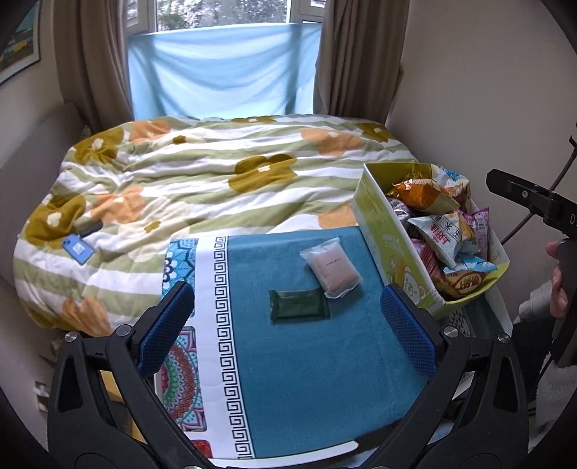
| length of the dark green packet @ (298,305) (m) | 0.09 |
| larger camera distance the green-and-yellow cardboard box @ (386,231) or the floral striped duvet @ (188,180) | floral striped duvet |
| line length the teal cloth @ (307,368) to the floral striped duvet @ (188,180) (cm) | 76 |
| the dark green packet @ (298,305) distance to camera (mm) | 343 |
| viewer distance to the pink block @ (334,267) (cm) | 36 |
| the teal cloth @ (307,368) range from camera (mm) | 277 |
